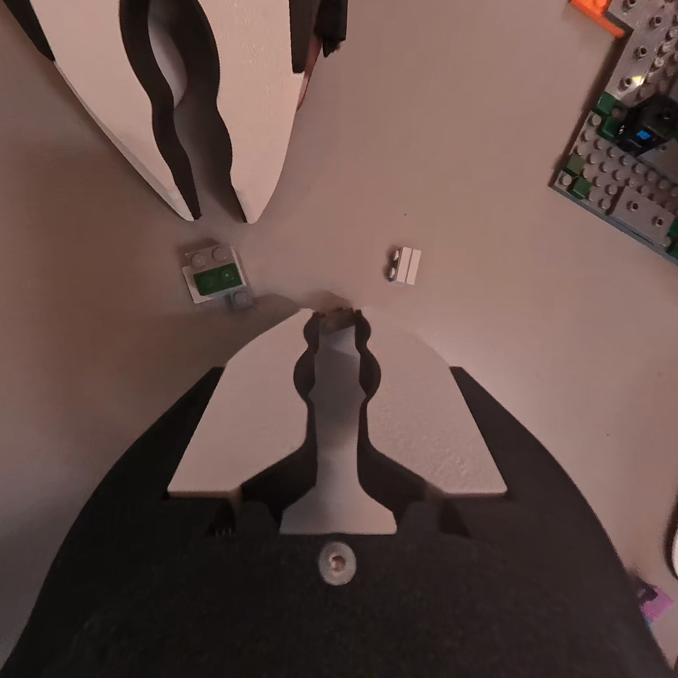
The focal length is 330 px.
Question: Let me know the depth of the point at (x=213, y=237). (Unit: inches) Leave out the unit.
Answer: 5.7

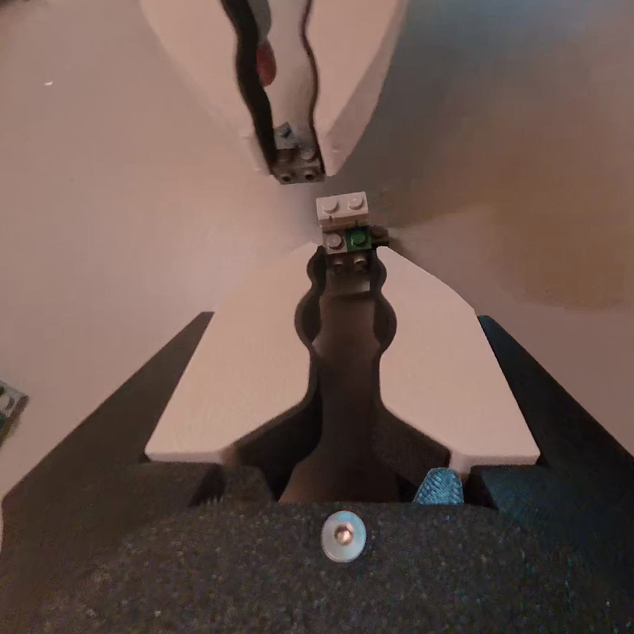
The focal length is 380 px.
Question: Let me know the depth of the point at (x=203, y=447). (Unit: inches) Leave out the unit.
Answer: 2.7

